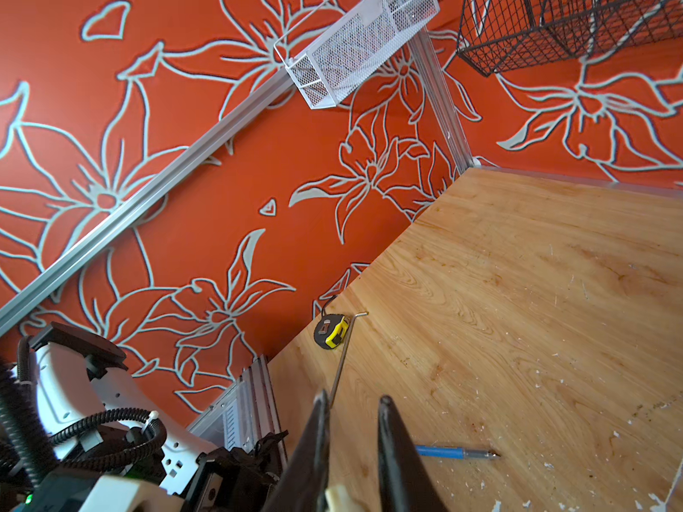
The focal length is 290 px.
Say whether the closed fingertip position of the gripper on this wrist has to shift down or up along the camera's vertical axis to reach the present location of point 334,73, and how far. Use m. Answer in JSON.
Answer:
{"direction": "up", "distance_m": 0.321}

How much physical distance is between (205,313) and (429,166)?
2.153ft

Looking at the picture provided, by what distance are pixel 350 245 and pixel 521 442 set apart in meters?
0.51

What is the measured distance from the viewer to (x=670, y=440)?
26.9cm

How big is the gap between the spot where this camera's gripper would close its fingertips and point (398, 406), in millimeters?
406

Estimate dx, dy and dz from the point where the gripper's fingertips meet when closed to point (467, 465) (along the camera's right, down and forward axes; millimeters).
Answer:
(152, 192, 256)

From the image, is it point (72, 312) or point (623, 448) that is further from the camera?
point (72, 312)

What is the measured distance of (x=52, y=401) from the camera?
1.028 ft

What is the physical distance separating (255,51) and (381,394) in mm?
622

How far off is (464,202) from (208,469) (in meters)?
0.66

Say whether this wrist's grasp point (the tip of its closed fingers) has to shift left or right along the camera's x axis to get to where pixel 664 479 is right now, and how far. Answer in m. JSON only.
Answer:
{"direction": "right", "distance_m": 0.296}

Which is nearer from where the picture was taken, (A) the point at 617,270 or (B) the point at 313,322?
(A) the point at 617,270

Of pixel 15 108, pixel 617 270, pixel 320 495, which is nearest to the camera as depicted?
pixel 320 495

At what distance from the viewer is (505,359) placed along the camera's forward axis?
1.315ft

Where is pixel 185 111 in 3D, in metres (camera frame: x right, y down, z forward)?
(-0.283, -0.248, 0.530)

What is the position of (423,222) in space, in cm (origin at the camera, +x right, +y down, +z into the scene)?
(20.9, -8.1, 71.5)

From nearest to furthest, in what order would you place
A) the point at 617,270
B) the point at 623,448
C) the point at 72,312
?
the point at 623,448 < the point at 617,270 < the point at 72,312

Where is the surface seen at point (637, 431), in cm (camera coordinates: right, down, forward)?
(30.4, 16.8, 28.5)

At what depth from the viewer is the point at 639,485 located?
0.865ft

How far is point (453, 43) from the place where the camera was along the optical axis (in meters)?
0.58

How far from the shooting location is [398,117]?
688 mm

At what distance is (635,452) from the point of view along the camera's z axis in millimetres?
278

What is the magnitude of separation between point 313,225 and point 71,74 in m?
0.47

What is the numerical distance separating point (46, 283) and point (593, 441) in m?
0.82

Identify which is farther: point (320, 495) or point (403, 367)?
point (403, 367)

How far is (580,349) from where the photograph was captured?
35.6 centimetres

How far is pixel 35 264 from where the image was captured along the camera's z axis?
0.53 meters
